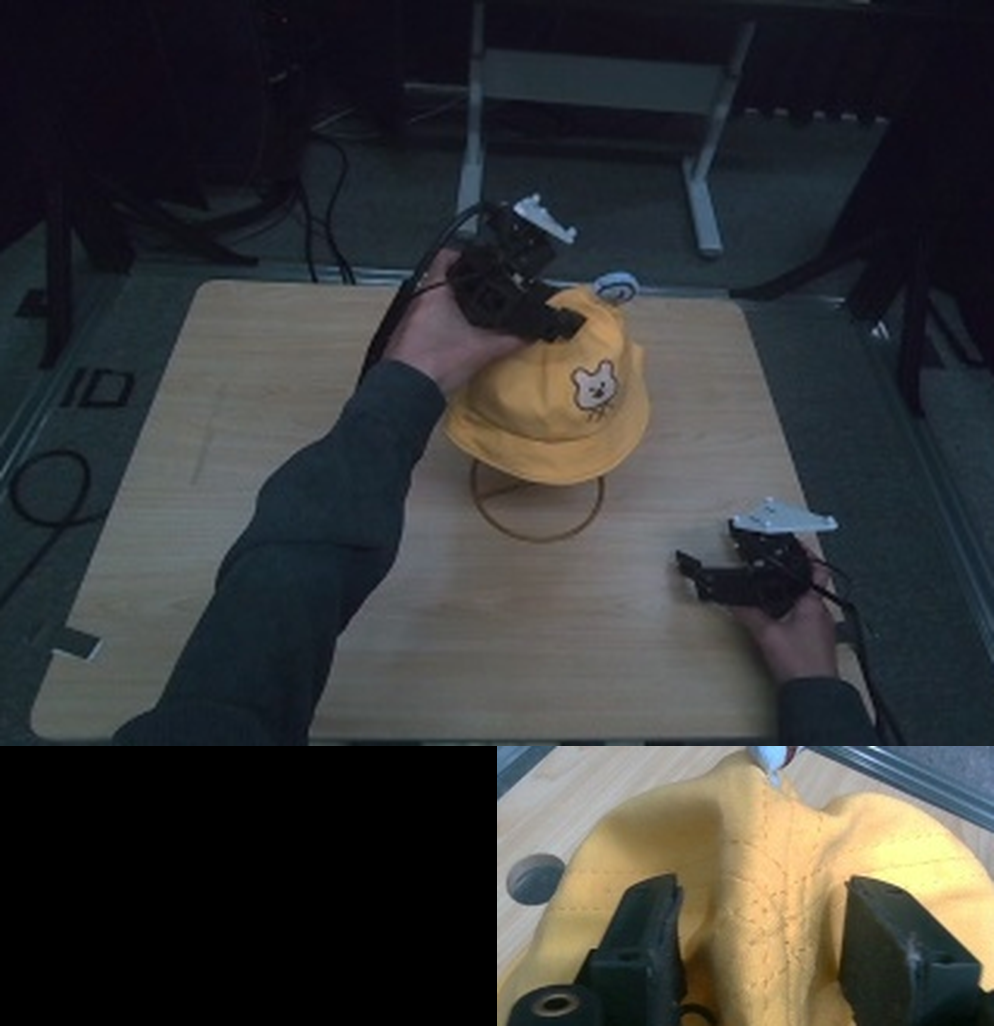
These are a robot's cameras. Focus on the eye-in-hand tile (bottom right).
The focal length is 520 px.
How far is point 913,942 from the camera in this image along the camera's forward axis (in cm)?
8.1

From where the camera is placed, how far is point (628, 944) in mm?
80

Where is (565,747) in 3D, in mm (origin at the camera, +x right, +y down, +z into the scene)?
(-173, -133, 494)

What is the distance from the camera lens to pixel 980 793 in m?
1.287

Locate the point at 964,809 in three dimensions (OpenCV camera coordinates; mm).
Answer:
(507, -177, 1258)

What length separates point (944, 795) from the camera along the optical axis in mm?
1276

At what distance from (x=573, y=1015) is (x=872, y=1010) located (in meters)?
0.051

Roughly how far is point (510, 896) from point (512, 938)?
0.123ft

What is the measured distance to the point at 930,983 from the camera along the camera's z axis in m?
0.076

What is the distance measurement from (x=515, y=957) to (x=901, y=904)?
1.152 feet

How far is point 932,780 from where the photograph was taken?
4.243ft

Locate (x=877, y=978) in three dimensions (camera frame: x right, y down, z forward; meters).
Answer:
(0.022, 0.016, 0.090)

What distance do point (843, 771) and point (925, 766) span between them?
901mm

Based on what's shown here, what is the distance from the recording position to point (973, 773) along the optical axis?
1.350 meters

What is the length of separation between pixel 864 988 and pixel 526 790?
44.2 centimetres

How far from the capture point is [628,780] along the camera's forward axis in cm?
47.8

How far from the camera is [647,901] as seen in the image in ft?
0.312
